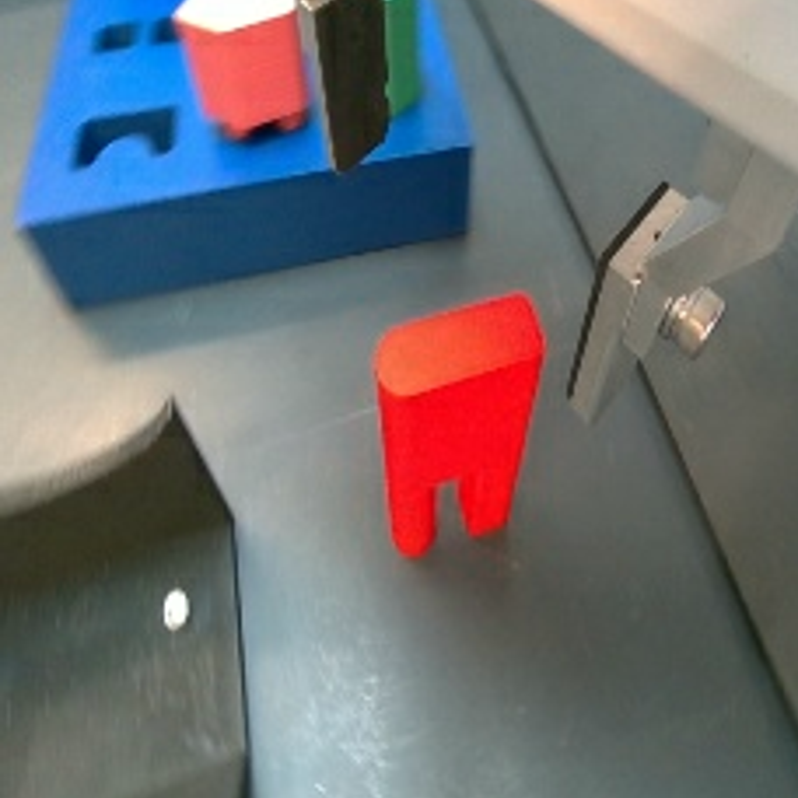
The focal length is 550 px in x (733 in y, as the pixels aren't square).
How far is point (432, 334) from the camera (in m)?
0.170
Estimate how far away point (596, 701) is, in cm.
21.7
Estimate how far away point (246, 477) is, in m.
0.258
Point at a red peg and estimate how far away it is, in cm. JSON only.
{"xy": [456, 390], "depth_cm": 16.5}
